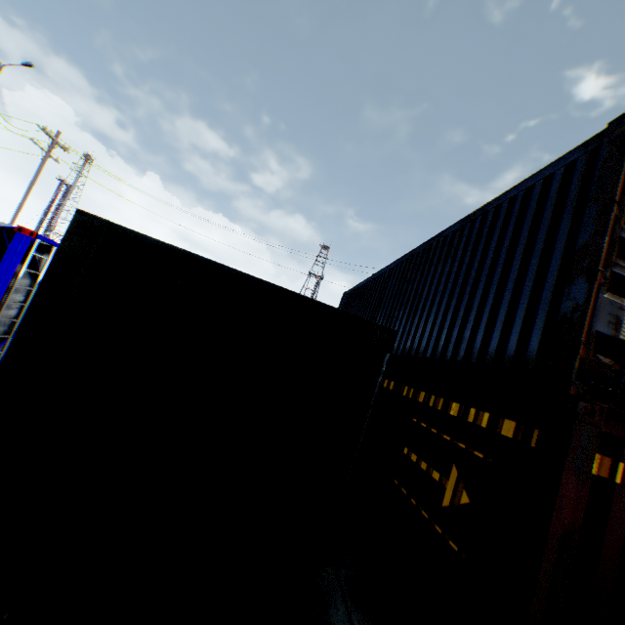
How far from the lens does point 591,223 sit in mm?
3098

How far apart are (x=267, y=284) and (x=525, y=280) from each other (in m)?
3.20

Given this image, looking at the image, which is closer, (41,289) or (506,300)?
(41,289)

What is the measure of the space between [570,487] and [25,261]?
29.6 feet

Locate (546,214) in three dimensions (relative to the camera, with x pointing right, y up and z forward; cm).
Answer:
(287, 120, 383)

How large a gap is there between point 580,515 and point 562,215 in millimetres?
3050

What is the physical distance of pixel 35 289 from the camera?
257 inches

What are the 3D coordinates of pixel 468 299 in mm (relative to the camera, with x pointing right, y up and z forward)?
(2381, 202, 4777)

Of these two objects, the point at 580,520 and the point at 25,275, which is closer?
the point at 580,520

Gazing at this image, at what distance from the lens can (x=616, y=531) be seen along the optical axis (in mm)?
2461

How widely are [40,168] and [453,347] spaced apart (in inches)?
927

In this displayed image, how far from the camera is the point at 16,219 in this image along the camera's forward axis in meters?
17.4

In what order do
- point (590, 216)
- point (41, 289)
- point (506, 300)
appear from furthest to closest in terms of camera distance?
point (506, 300), point (590, 216), point (41, 289)

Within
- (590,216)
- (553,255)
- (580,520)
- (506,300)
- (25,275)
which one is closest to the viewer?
(580,520)

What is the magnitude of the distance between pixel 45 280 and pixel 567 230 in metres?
4.89

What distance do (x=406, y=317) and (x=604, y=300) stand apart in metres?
3.95

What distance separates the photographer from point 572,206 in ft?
11.4

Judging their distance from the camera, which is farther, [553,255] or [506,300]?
[506,300]

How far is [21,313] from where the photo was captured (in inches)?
253

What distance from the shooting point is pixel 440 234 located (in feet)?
21.7

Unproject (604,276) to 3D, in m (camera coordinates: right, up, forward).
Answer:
(2.73, 0.33, 2.92)

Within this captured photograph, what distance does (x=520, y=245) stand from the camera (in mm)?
4086

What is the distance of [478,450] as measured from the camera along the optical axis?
3.38 metres
